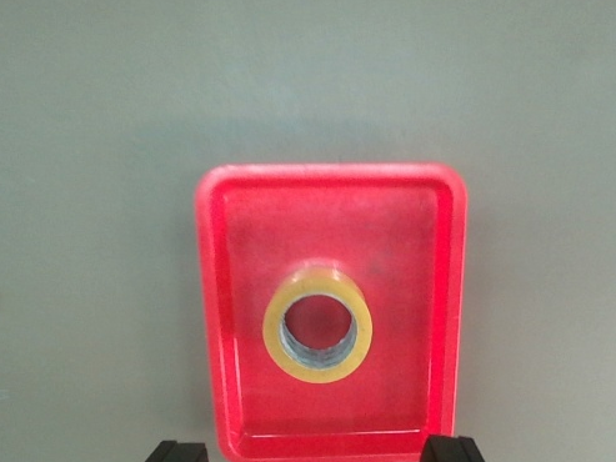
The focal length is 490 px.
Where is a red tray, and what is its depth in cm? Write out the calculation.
Pixel: (335, 259)
Edges: (206, 316), (458, 314)
Size in pixels = √((458 − 206)² + (316 − 314)²) = 252 px
Actual size ≈ 26.3 cm
Distance from the camera = focal length × actual size / size in pixels = 490 × 26.3 / 252 = 51.1 cm
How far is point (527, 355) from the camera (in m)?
0.556
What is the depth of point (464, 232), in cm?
48.6
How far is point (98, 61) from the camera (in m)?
0.452
